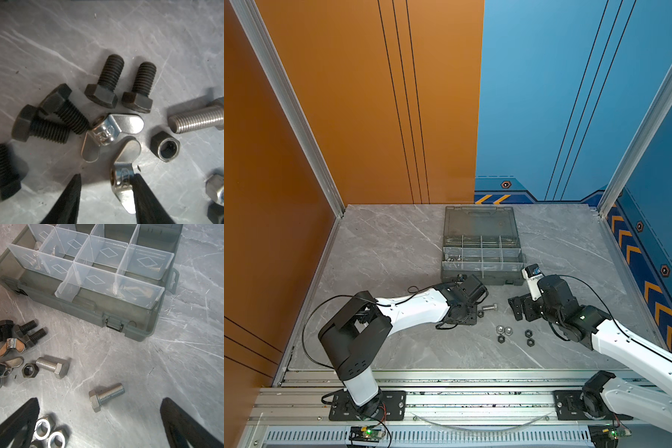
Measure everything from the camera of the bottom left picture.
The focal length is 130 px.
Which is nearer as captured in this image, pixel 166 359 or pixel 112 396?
pixel 112 396

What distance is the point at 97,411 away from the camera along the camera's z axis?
173 millimetres

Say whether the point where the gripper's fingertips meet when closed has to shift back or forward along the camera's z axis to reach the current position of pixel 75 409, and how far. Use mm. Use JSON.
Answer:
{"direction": "forward", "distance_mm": 90}

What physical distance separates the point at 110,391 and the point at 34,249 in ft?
1.058

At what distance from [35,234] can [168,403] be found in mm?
362

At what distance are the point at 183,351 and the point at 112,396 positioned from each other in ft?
0.430

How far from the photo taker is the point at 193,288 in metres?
0.253

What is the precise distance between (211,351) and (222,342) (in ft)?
0.079

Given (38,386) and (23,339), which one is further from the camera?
(23,339)

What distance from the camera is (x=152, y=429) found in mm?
181

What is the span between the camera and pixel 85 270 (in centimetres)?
20.0

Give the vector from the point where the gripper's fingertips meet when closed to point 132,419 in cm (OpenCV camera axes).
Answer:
(3.9, 6.2, 8.9)

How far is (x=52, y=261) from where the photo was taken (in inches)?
8.22

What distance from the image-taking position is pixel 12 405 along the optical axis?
0.600ft

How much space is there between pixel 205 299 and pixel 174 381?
0.153 meters

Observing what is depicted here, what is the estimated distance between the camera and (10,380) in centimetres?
19.4

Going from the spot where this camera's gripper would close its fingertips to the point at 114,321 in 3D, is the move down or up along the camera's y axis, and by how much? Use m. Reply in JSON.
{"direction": "up", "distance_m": 0.068}

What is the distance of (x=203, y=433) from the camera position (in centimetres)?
6.7

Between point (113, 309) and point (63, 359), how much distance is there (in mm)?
121

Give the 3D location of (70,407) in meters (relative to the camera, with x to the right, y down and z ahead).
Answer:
(-0.063, 0.100, 0.185)

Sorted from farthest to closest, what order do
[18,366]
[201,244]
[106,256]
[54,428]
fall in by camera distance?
[201,244] > [106,256] > [18,366] > [54,428]

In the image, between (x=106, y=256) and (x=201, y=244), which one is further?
(x=201, y=244)

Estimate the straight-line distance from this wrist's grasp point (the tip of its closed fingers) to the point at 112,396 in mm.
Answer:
91

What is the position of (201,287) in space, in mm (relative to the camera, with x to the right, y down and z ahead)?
(167, -87, 254)

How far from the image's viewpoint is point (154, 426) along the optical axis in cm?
18.3

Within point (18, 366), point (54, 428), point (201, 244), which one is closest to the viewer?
point (54, 428)

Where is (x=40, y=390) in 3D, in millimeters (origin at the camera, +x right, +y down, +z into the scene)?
(-114, 80, 191)
